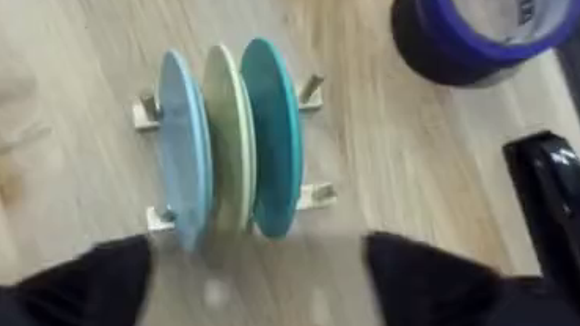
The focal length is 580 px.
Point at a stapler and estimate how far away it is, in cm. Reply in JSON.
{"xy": [579, 240], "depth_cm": 38.2}
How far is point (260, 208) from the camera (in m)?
0.323
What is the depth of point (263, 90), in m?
0.300
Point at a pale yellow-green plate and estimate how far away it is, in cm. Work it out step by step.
Location: (225, 96)
Edges: (223, 47), (237, 232)
Size in the image = √((237 − 223)² + (232 − 47)²) = 186 px
Physical size ≈ 9.9 cm
Distance = focal length × physical size ÷ size in the image = 580 × 9.9 ÷ 186 = 30.9 cm
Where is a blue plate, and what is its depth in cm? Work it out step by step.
Location: (264, 73)
Edges: (265, 41), (282, 237)
Size in the image = √((282 − 265)² + (237 − 41)²) = 197 px
Physical size ≈ 10.3 cm
Distance = focal length × physical size ÷ size in the image = 580 × 10.3 ÷ 197 = 30.3 cm
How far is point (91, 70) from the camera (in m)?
0.388
